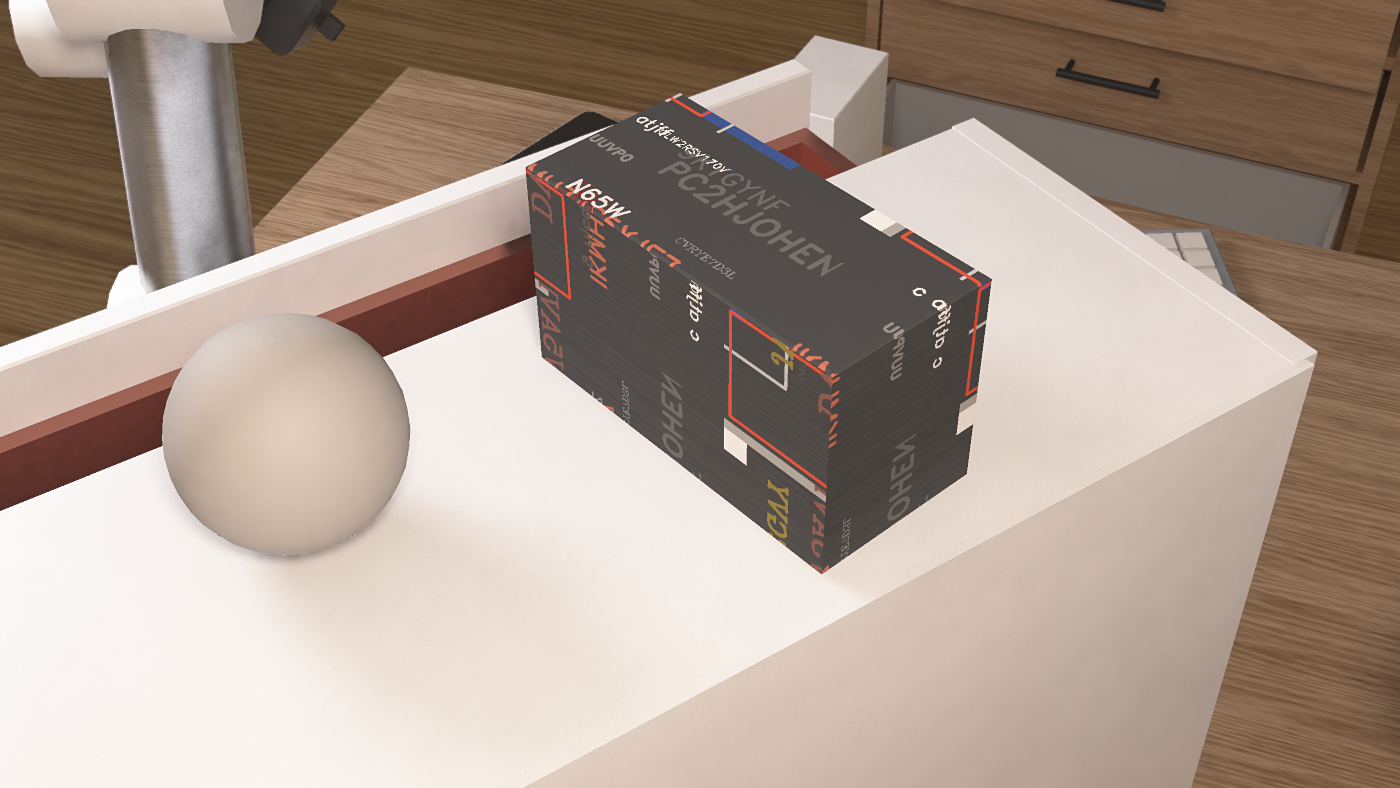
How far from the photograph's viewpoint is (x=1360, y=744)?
0.841m

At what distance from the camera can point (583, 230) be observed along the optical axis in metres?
0.505

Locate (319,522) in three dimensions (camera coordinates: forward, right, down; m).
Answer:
(0.467, -0.101, 0.034)

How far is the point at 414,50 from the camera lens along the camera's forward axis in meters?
2.605

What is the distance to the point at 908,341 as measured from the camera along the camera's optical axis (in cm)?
45.9

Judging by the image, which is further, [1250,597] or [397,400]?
[1250,597]

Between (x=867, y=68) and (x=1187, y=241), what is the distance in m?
0.231

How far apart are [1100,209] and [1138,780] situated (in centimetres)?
21.8

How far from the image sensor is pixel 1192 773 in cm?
69.6

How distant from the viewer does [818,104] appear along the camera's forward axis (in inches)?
43.21

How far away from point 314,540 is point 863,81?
0.718 m

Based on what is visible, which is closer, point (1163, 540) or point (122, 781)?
point (122, 781)

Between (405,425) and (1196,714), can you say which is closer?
(405,425)

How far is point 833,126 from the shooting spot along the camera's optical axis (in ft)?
3.568

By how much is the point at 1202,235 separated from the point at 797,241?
70.2 cm

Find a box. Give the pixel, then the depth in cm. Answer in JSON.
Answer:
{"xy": [758, 324], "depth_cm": 45.8}

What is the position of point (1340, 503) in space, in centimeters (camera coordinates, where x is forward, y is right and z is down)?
(96.3, 35.0, 6.0)

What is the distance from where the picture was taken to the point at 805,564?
0.495m
